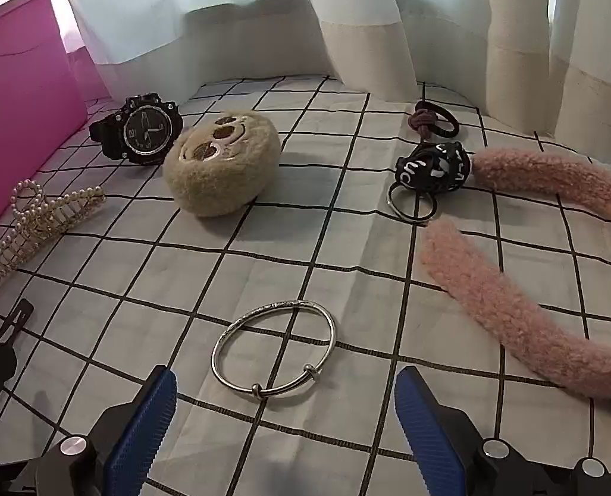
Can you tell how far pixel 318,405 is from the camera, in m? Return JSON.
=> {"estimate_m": 0.131}
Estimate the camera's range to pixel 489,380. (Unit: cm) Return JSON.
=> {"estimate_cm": 12.8}
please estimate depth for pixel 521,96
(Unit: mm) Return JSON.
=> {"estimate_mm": 223}
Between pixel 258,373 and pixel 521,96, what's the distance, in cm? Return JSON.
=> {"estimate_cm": 26.0}
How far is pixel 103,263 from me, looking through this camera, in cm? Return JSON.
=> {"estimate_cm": 19.9}
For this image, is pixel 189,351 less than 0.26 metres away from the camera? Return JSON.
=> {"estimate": true}
